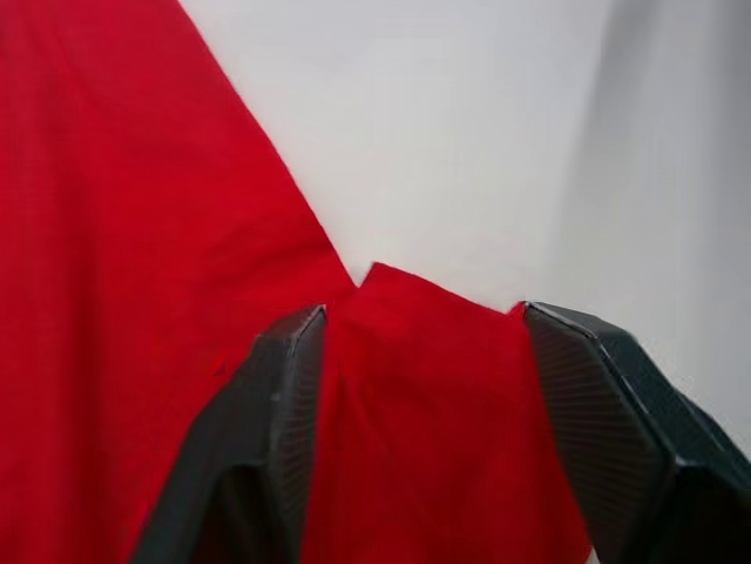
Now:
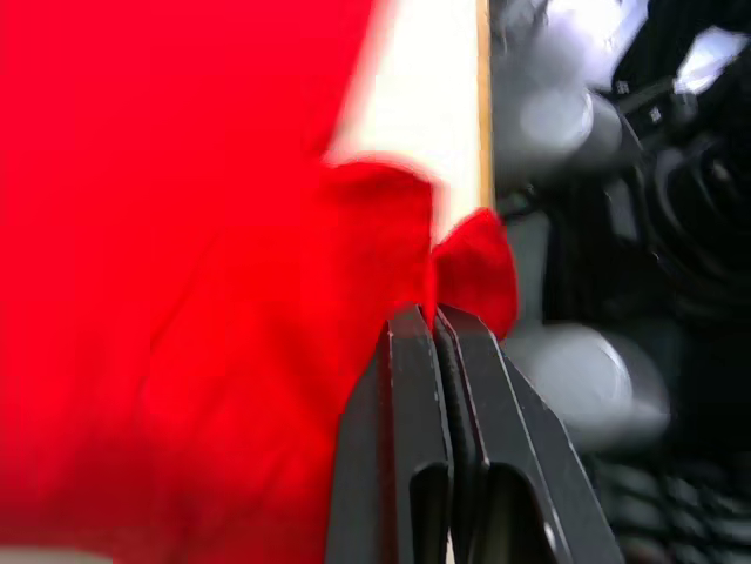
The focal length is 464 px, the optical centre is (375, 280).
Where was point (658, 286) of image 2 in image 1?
out of view
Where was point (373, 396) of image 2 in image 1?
on the gripper
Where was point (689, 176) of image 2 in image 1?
out of view
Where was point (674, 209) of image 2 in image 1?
out of view
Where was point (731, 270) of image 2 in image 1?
out of view
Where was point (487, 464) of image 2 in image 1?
on the gripper
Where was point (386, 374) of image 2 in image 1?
on the gripper
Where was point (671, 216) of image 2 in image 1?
out of view
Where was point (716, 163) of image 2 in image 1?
out of view
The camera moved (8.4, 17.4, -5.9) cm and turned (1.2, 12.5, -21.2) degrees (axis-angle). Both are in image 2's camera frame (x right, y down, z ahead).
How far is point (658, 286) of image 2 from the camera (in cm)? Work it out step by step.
In image 1: out of view, so can't triangulate
Estimated depth: about 33.3 cm
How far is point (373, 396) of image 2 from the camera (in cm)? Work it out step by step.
In image 1: it moves with the camera, so can't triangulate
Estimated depth: about 6.7 cm
